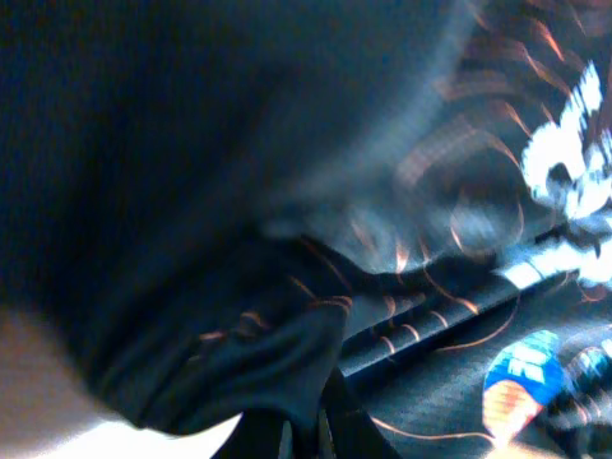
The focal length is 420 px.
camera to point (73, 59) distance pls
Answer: About 6.6 cm from the camera.
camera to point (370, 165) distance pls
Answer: About 10.8 cm from the camera.
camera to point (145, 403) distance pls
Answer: About 8.7 cm from the camera.
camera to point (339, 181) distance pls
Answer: About 10.4 cm from the camera.
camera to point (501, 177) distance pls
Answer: About 13.6 cm from the camera.
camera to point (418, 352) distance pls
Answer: About 13.2 cm from the camera.
